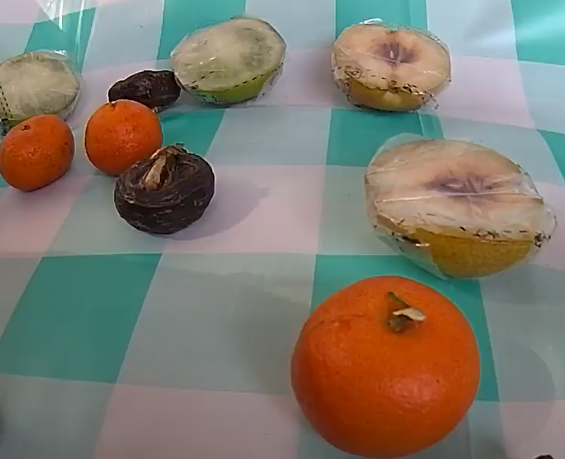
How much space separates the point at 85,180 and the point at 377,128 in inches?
5.73

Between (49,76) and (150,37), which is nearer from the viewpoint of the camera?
(49,76)

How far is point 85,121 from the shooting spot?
0.272 m

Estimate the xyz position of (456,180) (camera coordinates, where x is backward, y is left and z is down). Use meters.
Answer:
(-0.146, -0.056, -0.017)

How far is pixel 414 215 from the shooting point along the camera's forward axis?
0.433 ft

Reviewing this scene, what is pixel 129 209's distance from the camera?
0.171m

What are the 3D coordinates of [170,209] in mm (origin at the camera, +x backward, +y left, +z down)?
(-171, 41, -8)

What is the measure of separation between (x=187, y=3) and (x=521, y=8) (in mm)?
215

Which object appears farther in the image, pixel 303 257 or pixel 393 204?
pixel 303 257

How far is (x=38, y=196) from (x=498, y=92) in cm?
25.6

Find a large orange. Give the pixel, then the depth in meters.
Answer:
(387, 368), 0.090 meters

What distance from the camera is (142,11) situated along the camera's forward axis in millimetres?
295

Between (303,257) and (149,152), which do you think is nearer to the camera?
(303,257)

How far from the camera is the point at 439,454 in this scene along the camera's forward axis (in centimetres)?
10.7

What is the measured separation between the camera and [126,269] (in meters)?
0.169

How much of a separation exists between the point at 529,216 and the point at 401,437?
84 millimetres

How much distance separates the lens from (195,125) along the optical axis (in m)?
0.248

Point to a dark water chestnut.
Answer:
(145, 90)

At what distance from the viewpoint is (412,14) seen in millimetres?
268
